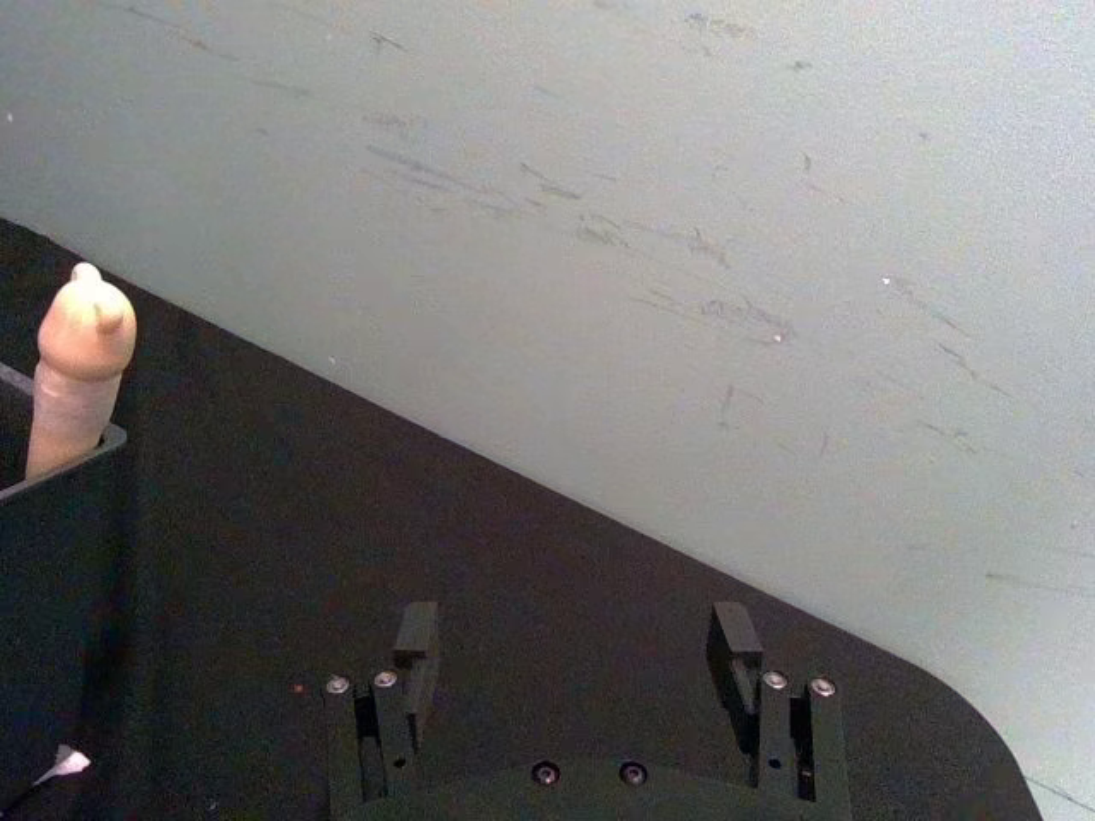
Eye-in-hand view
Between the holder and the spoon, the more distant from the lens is the holder.
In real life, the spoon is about 4.5 centimeters long.
